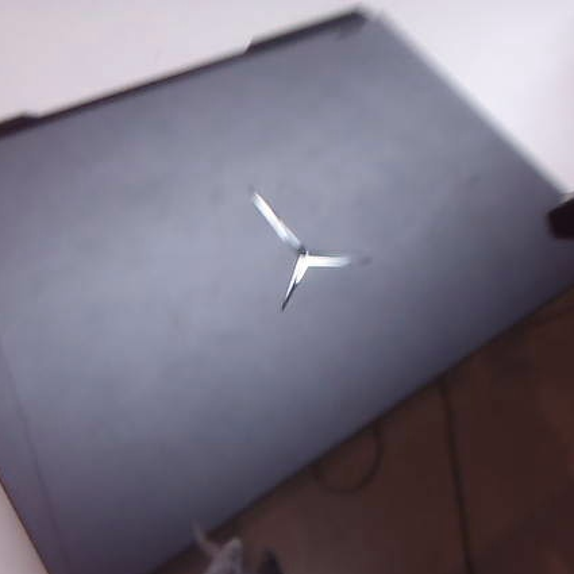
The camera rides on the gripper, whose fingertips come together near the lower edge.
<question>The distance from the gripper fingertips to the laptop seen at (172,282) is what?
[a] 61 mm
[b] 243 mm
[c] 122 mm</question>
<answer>b</answer>
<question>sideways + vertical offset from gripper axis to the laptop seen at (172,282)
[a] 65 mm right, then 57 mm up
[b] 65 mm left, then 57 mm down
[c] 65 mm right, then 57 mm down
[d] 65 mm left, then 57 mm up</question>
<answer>b</answer>
